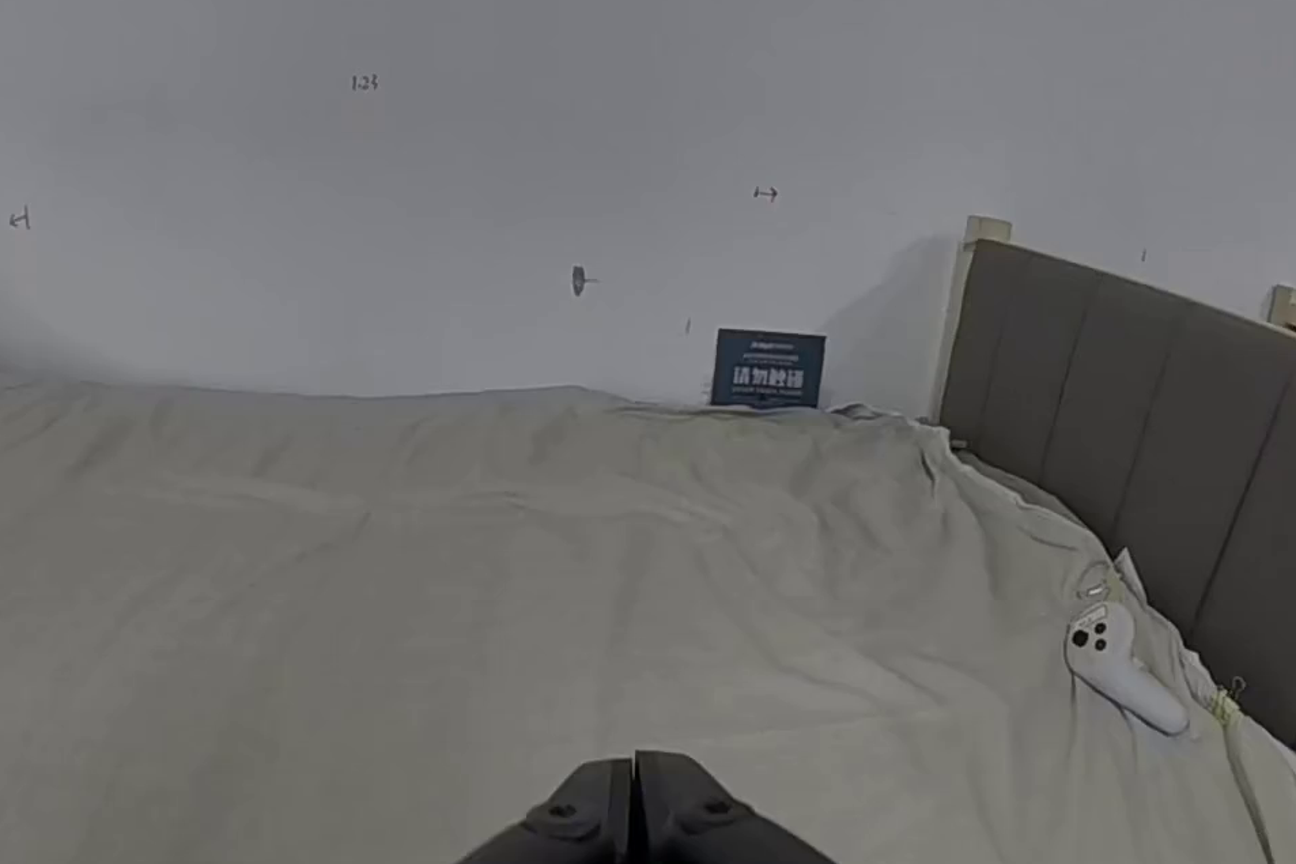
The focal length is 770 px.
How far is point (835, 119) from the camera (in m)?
1.09
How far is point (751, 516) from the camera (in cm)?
78.4
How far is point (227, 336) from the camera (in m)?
1.11
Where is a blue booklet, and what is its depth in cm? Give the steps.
Pixel: (769, 372)
Edge pixels: (714, 366), (822, 373)
Apparent size = sqrt((822 - 714)^2 + (373 - 366)^2) = 108 px
Physical size ≈ 17.9 cm
Depth = focal length * physical size / apparent size = 770 * 17.9 / 108 = 127.6 cm
